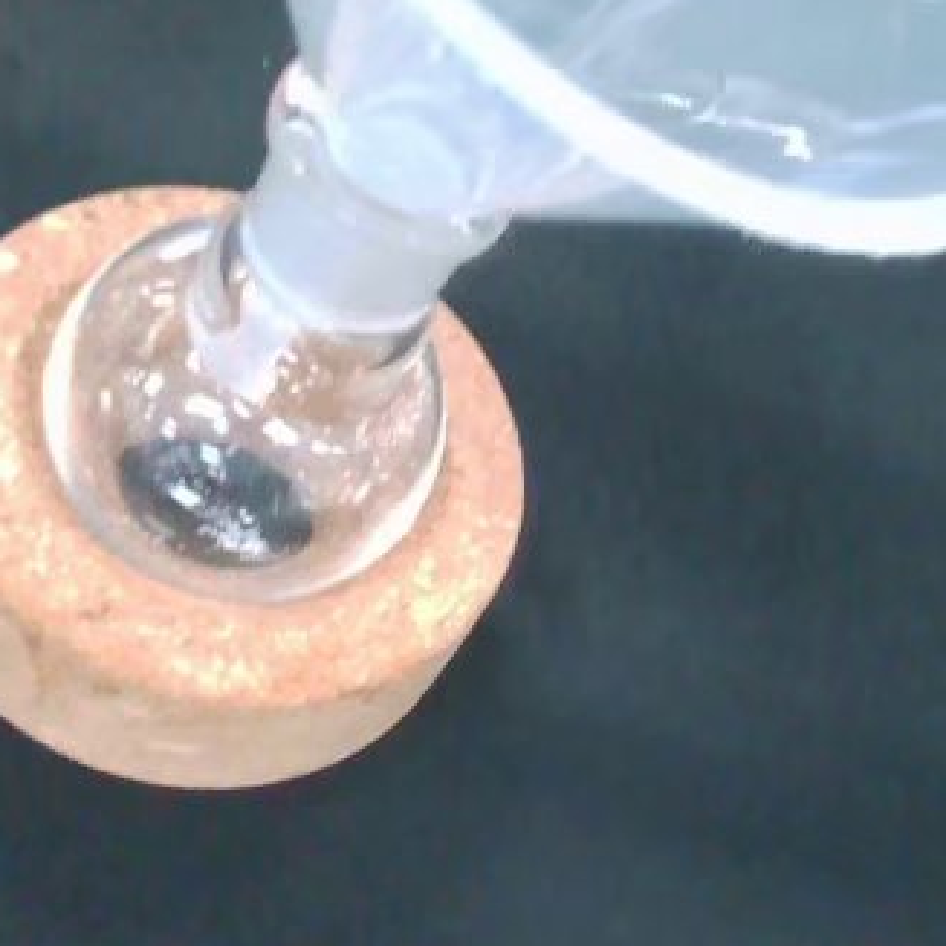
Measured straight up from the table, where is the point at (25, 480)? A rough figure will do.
3 centimetres
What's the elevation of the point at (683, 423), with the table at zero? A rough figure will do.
0 centimetres
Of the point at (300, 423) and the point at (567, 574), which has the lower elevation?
the point at (567, 574)
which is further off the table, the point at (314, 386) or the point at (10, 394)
the point at (314, 386)
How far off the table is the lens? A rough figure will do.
23 centimetres
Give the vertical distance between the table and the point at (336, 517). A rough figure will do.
4 centimetres
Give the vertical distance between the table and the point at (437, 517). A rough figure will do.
3 centimetres
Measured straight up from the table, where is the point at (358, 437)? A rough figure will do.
5 centimetres
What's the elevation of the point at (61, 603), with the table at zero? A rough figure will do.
3 centimetres
